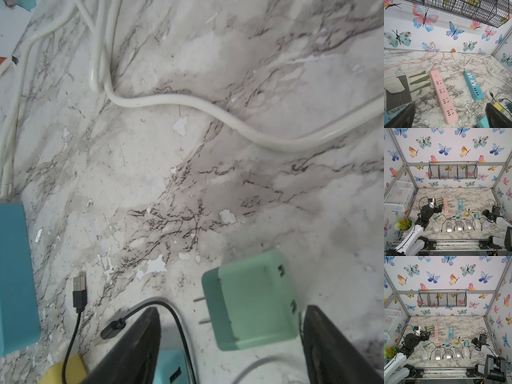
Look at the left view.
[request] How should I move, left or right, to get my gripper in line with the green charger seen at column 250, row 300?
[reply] right
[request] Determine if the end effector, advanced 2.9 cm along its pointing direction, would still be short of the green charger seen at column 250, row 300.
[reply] no
